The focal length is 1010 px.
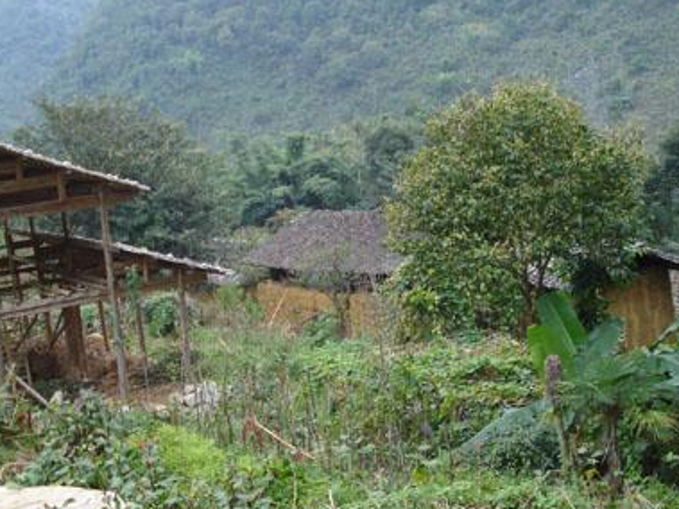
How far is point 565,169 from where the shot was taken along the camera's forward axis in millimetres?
13562

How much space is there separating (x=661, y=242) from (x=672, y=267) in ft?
26.3

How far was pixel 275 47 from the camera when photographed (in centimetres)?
5828

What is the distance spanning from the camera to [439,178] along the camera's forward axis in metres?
14.0

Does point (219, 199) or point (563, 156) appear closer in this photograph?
point (563, 156)

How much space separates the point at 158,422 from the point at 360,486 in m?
2.84

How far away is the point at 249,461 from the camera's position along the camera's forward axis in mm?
6631

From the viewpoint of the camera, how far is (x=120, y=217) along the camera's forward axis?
27781mm

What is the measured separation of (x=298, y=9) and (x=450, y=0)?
374 inches

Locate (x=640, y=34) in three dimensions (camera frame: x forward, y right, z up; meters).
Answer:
(44.17, 12.94, 9.44)

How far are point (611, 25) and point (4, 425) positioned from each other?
4267 cm

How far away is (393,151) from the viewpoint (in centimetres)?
3540

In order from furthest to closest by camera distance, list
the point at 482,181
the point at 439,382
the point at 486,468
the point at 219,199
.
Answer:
the point at 219,199 → the point at 482,181 → the point at 439,382 → the point at 486,468

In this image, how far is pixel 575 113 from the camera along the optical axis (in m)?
14.1

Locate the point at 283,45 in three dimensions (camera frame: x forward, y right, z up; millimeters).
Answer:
(58241, -3215, 12030)

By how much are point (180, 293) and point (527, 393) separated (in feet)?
23.0

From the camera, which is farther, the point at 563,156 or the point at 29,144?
the point at 29,144

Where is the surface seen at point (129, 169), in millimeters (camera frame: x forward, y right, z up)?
(27596, -5777, 2345)

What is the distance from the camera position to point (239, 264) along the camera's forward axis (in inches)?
1065

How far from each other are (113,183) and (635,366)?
8.08 meters

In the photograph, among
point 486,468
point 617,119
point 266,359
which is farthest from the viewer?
point 617,119

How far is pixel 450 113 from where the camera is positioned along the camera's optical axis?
14.4m

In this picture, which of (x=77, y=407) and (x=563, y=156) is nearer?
(x=77, y=407)
